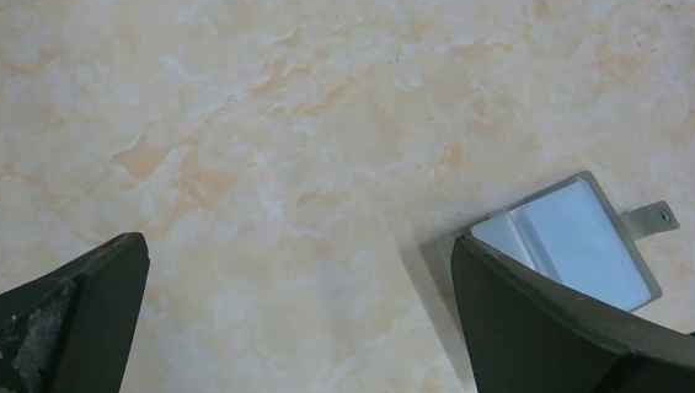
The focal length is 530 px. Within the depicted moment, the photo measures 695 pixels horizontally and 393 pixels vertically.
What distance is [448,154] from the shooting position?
412 millimetres

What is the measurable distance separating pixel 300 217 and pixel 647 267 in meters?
0.255

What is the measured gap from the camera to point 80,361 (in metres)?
0.102

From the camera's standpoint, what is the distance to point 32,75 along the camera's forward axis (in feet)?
1.216

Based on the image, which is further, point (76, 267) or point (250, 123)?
point (250, 123)

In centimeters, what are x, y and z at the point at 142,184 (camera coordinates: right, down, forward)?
(-14.6, -0.8, 36.6)

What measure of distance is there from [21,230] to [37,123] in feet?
0.259

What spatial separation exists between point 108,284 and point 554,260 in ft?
1.113

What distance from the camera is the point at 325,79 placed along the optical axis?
16.14 inches

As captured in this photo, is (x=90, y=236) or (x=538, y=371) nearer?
(x=538, y=371)

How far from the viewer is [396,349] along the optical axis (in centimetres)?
37.0

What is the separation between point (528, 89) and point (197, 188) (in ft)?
0.890

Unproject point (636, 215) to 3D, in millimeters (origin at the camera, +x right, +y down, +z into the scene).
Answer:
(214, 14, 418)

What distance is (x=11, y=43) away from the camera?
1.226 ft

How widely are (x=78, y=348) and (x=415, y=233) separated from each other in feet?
1.011

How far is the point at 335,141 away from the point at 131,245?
10.78 inches

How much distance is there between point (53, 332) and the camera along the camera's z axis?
90mm

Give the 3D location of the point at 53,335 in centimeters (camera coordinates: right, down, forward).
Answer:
(-5.2, 2.5, 9.0)

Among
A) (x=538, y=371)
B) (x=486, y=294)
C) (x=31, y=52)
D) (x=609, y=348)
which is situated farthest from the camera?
(x=31, y=52)

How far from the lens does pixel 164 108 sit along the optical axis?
38.2cm

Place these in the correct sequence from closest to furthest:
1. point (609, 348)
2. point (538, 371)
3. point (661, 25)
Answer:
point (609, 348), point (538, 371), point (661, 25)

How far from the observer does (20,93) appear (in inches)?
14.42

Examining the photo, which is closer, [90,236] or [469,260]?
[469,260]
